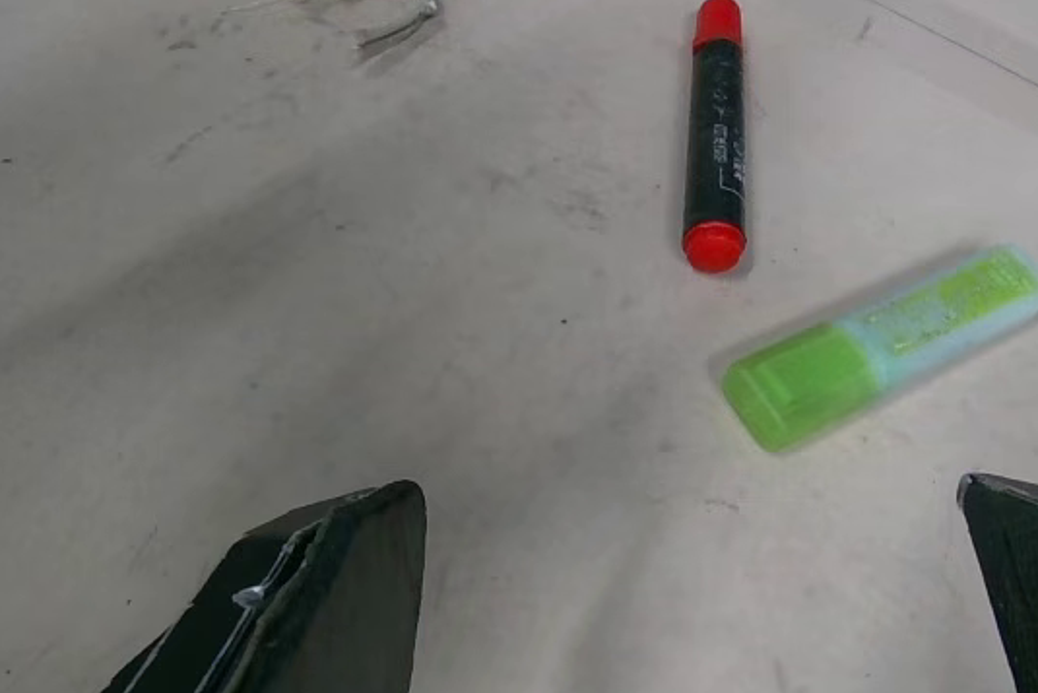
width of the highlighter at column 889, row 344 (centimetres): 2.7
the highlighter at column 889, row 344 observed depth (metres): 0.205
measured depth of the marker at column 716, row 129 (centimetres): 23.5
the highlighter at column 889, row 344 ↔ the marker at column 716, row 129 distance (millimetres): 86
